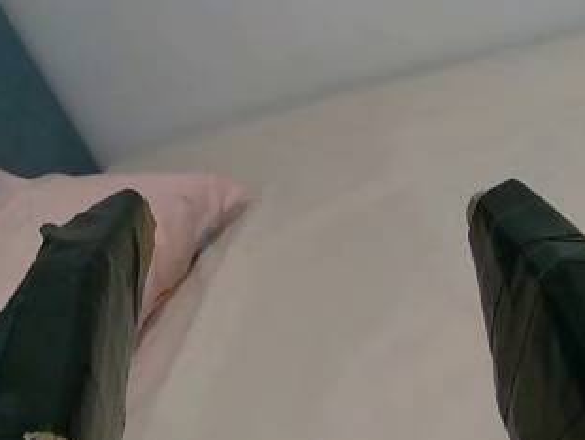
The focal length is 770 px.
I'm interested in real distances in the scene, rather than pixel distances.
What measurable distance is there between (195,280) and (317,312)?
16.7 centimetres

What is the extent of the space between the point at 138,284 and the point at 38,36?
1.02 metres

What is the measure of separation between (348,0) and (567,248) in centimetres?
80.2

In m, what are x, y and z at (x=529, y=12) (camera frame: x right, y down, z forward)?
(0.251, -0.222, 0.810)

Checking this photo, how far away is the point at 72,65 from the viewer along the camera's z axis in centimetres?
103.5

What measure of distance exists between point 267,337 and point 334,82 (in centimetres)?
40.7

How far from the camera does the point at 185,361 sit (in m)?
0.62

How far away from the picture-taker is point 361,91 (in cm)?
88.2

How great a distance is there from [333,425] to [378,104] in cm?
42.9

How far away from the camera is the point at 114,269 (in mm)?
82

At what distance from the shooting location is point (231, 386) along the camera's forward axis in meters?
0.57

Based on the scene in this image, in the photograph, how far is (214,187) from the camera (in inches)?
30.04

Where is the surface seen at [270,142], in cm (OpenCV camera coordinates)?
(-2.6, -9.0, 87.1)

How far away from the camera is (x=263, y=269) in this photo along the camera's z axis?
0.68m

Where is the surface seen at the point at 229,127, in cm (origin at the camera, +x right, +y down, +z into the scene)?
(-8.2, -12.0, 97.0)

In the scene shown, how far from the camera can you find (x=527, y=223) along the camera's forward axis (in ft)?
0.30

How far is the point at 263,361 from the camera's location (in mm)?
574

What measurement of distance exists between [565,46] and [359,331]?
16.41 inches
